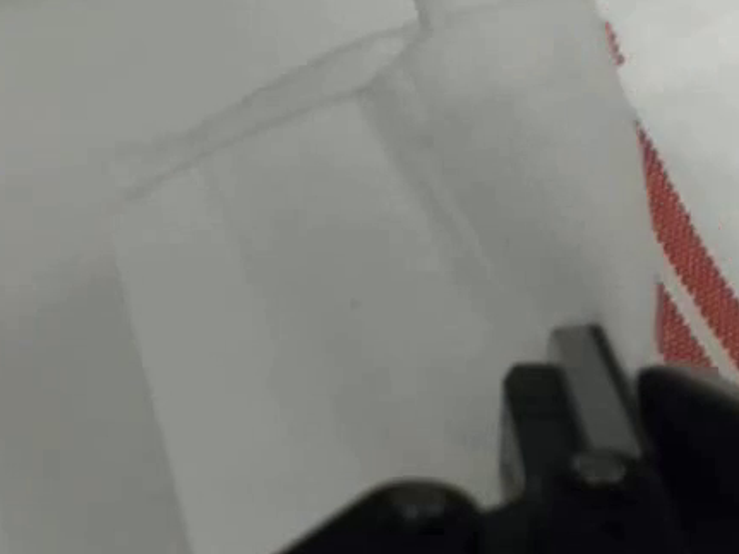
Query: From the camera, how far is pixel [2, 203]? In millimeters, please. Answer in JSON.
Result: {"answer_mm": 281}
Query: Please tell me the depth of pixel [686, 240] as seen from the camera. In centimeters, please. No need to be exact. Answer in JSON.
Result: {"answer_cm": 29}
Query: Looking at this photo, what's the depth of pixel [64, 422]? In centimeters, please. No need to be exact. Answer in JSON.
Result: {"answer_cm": 27}
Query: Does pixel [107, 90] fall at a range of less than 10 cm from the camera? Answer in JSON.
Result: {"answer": false}
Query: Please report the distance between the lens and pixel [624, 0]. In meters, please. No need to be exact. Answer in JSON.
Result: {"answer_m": 0.31}
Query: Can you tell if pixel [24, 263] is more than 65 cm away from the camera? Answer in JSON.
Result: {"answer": false}
